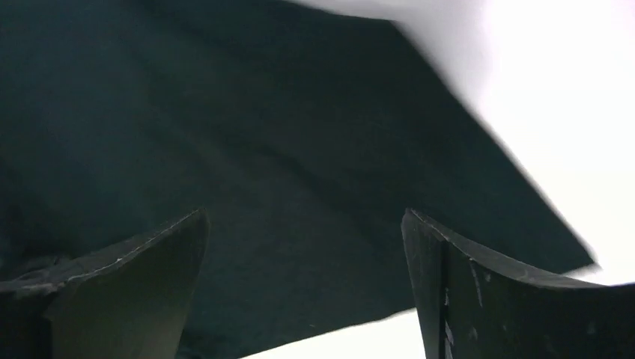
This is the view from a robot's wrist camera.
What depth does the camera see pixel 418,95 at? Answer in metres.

Approx. 0.174 m

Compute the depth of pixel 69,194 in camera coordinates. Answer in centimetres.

Approx. 34.7 cm

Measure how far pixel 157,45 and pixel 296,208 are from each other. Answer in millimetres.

Approx. 151 mm

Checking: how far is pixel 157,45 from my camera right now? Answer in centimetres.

Approx. 22.1 cm

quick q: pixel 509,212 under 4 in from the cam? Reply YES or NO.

NO

